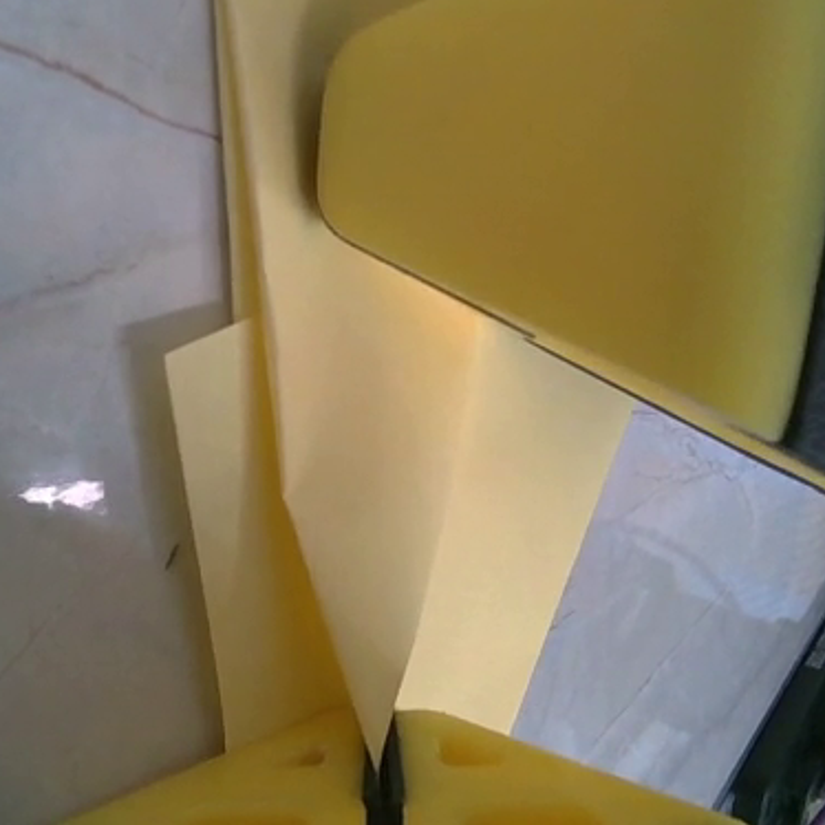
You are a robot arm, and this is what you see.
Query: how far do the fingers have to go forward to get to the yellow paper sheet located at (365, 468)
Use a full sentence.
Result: In the pointing direction, the distance still to close between the jaws and the yellow paper sheet located at (365, 468) is 1.0 centimetres.
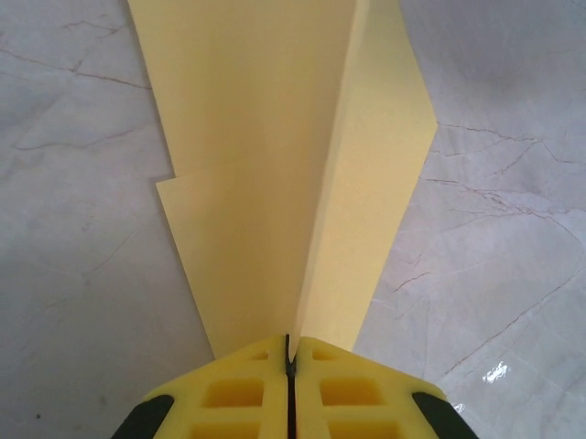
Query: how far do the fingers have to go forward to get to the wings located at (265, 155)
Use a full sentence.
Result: In the pointing direction, the distance still to close between the jaws and the wings located at (265, 155) is 3.2 centimetres.
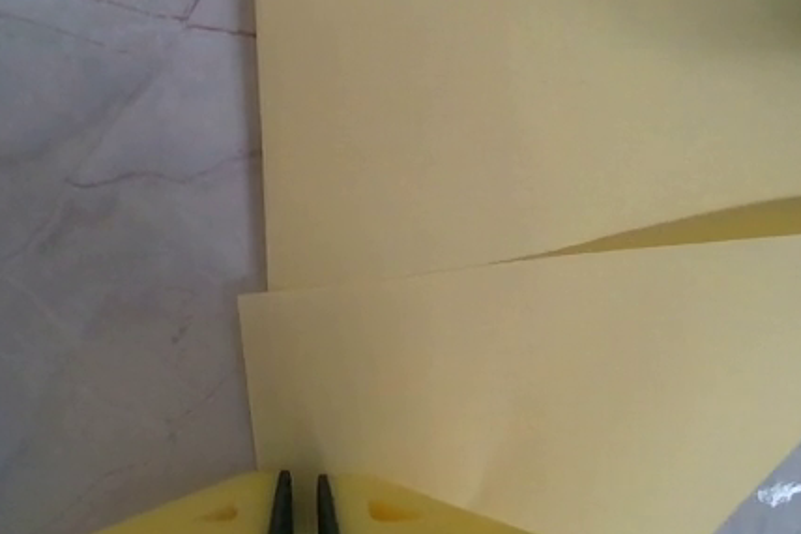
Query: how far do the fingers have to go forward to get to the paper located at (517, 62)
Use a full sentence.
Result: In the pointing direction, the distance still to close between the jaws and the paper located at (517, 62) is 2.6 centimetres.
